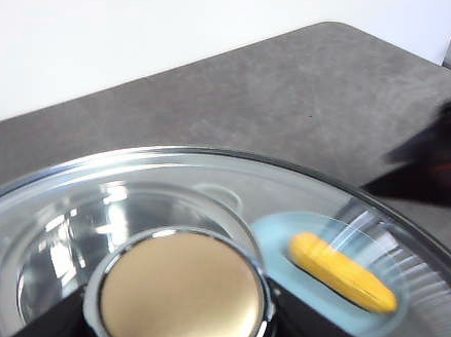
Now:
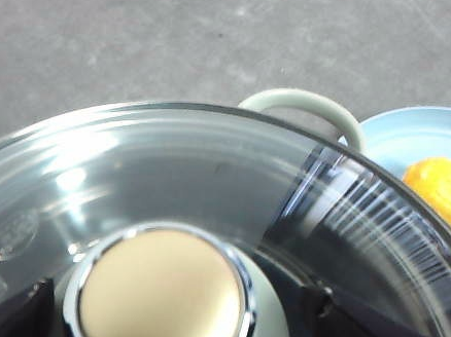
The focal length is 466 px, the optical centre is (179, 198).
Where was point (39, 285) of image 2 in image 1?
on the gripper
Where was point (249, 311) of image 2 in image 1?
moved
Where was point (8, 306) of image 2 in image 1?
on the gripper
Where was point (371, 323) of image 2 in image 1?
on the gripper
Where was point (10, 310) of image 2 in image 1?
on the gripper
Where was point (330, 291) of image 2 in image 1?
on the gripper
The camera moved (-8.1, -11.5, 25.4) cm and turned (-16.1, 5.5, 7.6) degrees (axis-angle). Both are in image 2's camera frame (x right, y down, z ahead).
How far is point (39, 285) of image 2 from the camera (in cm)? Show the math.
Match in image 1: it moves with the camera, so can't triangulate
Estimated depth: about 12.4 cm
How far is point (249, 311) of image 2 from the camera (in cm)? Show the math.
Match in image 1: it moved, so can't triangulate
Estimated depth: about 11.7 cm
